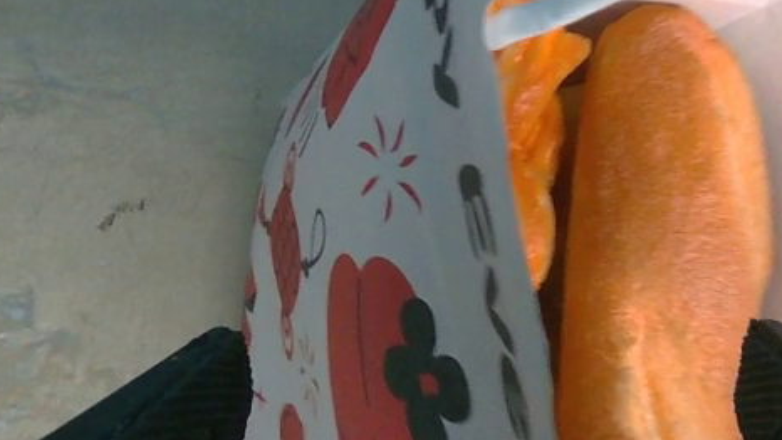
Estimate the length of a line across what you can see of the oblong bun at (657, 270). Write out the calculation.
Real size ~ 6.2 cm
Endpoints: (562, 264), (768, 278)
Apparent size = sqrt((768 - 562)**2 + (278 - 264)**2) = 206 px
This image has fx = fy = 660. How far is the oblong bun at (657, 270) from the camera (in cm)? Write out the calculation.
Distance from the camera = focal length * real size / apparent size = 660 * 6.2 / 206 = 19.9 cm
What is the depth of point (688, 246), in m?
0.186
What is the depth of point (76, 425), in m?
0.066
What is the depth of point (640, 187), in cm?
19.0
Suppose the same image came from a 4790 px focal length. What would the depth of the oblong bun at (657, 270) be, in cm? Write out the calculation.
Distance from the camera = focal length * real size / apparent size = 4790 * 6.2 / 206 = 144.2 cm
